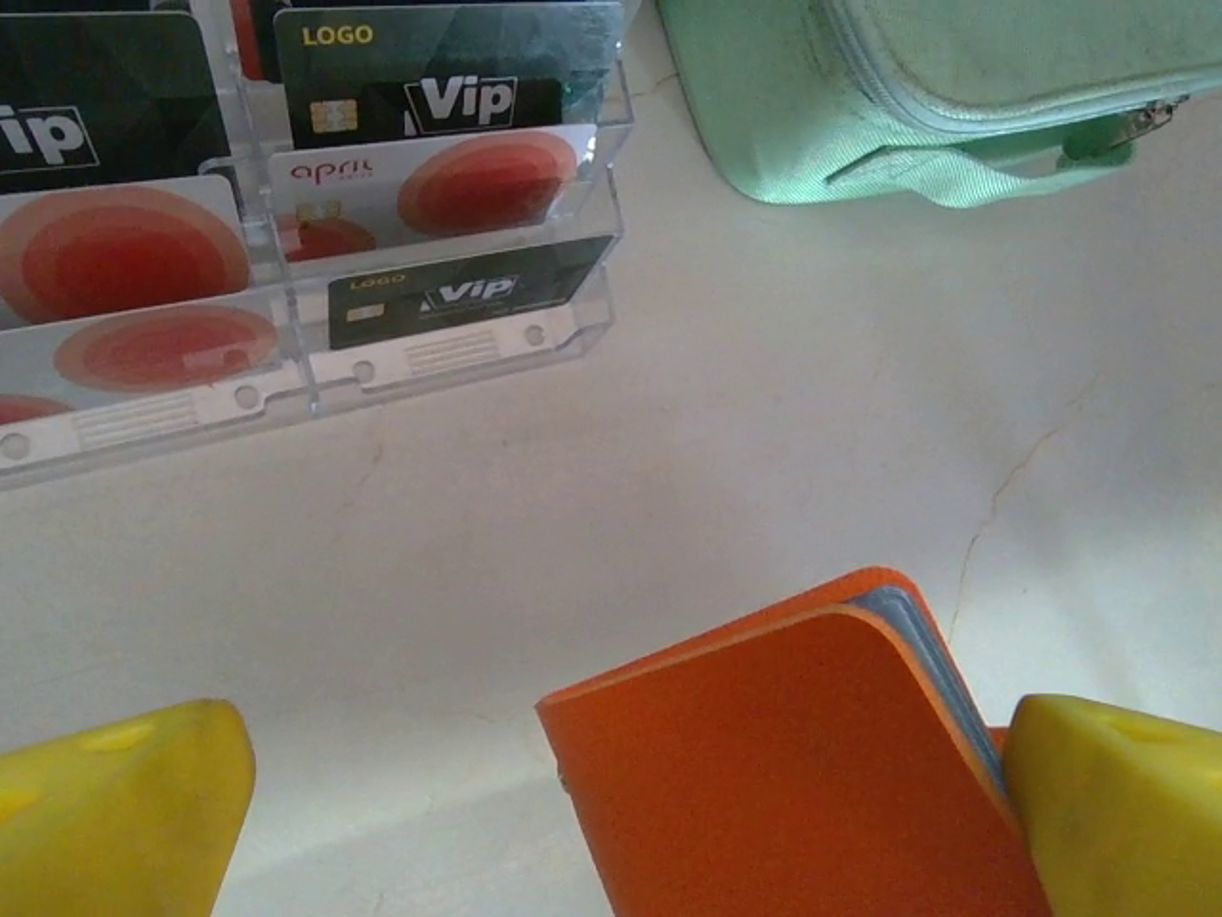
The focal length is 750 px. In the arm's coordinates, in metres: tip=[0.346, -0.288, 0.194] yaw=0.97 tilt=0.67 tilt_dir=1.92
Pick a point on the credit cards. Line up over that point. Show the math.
Credit cards: pixel (449, 142)
Spot straight below the gripper: (407, 602)
Error right in the image ≈ -0.004 m
Error up in the image ≈ 0.124 m
Image right, in the arm's axes = (cos(yaw), sin(yaw)) = (cos(0.97), sin(0.97)) = (0.565, 0.825)
Image up, in the arm's axes = (-sin(yaw), cos(yaw)) = (-0.825, 0.565)
Move = error right · image right + error up · image up = -0.004 · (0.565, 0.825) + 0.124 · (-0.825, 0.565) = (-0.105, 0.067) m
New position = tip + move = (0.346, -0.288) + (-0.105, 0.067) = (0.241, -0.221) m
Length of the move = √((-0.105)² + 0.067²) = 0.125 m
Lined up before moving (within 0.02 m)? 0.125 ≥ 0.02, so no
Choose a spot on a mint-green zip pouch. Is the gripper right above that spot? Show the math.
Mint-green zip pouch: pixel (917, 96)
Spot straight below the gripper: (407, 602)
Error right in the image ≈ 0.139 m
Error up in the image ≈ 0.158 m
Image right, in the arm's axes = (cos(yaw), sin(yaw)) = (cos(0.97), sin(0.97)) = (0.565, 0.825)
Image up, in the arm's axes = (-sin(yaw), cos(yaw)) = (-0.825, 0.565)
Move = error right · image right + error up · image up = 0.139 · (0.565, 0.825) + 0.158 · (-0.825, 0.565) = (-0.052, 0.204) m
New position = tip + move = (0.346, -0.288) + (-0.052, 0.204) = (0.294, -0.084) m
Length of the move = √((-0.052)² + 0.204²) = 0.211 m
Lined up (within 0.02 m)? 0.211 ≥ 0.02, so no
